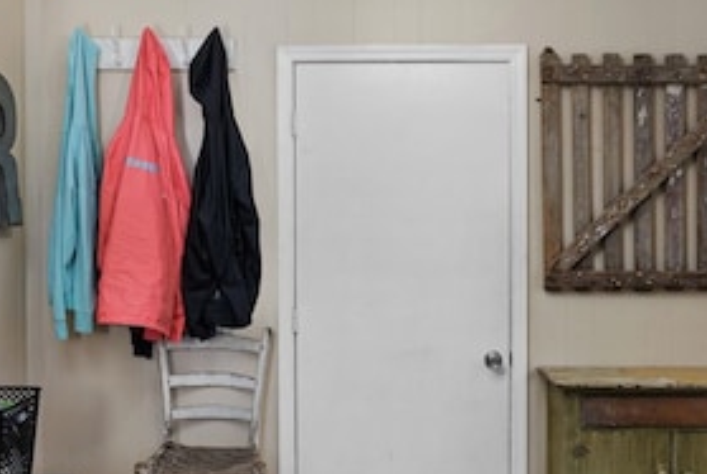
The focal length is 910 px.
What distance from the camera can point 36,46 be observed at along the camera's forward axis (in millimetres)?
3606

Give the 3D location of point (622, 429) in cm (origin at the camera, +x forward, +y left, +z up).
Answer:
(315, -94, -67)

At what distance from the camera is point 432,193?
140 inches

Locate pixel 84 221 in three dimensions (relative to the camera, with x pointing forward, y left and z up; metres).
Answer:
(3.43, 0.98, 0.06)

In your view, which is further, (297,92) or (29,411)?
(297,92)

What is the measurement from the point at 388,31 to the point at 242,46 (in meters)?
0.58

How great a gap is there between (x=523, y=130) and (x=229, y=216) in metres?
1.18

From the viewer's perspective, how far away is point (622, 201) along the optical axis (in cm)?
344

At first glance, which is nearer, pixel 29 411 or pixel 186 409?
pixel 29 411

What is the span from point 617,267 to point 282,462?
4.96 ft

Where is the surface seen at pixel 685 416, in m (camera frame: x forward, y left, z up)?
(3.12, -1.16, -0.63)

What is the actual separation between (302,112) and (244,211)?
0.46 metres

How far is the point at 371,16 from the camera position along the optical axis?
355 centimetres

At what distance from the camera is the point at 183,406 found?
360 centimetres

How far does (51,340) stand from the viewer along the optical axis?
3.64 metres

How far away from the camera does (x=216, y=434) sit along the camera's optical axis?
11.9 ft

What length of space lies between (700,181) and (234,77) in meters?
1.86

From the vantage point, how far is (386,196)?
356cm

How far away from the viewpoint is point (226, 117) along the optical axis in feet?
11.4

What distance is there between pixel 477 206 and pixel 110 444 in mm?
1711

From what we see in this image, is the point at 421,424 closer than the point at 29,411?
No
